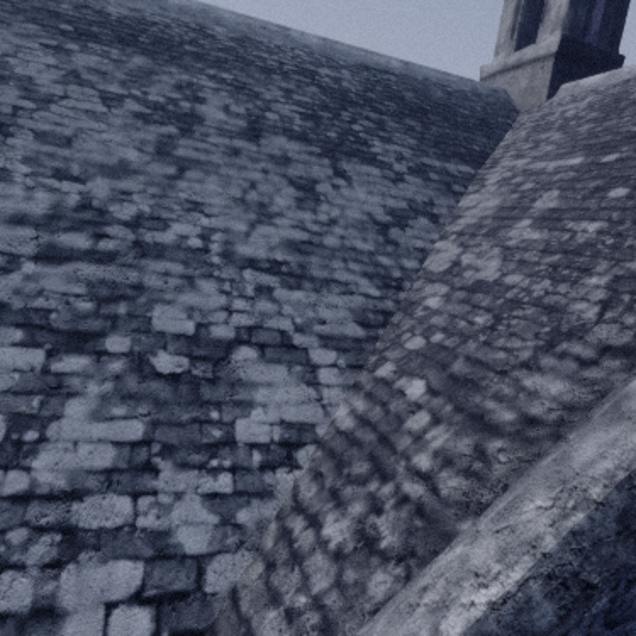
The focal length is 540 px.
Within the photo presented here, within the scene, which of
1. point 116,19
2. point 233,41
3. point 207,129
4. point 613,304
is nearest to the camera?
point 613,304

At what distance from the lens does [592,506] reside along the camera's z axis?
2157 millimetres

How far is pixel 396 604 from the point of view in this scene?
91.1 inches

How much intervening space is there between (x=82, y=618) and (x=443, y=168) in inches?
240

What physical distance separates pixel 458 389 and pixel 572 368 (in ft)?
2.43

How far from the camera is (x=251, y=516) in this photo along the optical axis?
3.60 m

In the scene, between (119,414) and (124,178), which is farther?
(124,178)

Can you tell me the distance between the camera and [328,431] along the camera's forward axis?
414 cm

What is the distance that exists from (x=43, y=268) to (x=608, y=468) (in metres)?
3.97

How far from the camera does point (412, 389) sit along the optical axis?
395 cm

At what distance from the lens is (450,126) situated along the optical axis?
7705 mm

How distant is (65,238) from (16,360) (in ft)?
3.86

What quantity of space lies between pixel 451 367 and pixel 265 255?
2.07 m

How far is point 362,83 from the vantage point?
765 centimetres

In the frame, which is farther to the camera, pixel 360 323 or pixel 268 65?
pixel 268 65

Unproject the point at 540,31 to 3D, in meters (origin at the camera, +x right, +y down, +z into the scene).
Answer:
(3.50, -4.49, 8.73)

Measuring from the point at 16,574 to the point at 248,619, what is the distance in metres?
1.32

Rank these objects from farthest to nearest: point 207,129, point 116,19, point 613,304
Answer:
point 116,19
point 207,129
point 613,304

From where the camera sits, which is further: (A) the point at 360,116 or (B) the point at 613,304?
(A) the point at 360,116

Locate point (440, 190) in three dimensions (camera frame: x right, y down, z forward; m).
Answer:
(1.48, -1.53, 6.64)

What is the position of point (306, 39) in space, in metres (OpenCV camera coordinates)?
(-0.17, -3.92, 7.86)

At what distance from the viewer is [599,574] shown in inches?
83.5

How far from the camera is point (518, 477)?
9.04ft
